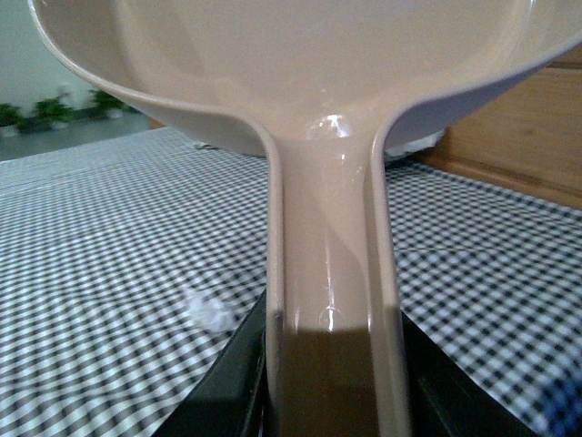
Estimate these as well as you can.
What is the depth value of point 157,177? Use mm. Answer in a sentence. Point 157,177 is at a depth of 970 millimeters.
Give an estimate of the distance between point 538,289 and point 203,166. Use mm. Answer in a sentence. Measured point to point, point 538,289 and point 203,166 are 829 millimeters apart.
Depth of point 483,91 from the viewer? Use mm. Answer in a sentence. The camera's distance to point 483,91 comes out to 92 millimeters.
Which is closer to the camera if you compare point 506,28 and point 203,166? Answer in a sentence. Between point 506,28 and point 203,166, the one more in the foreground is point 506,28.
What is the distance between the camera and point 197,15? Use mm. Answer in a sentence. Point 197,15 is at a depth of 178 millimeters.
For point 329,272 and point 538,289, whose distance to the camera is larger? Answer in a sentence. Checking point 329,272 against point 538,289, the farther from the camera turns out to be point 538,289.
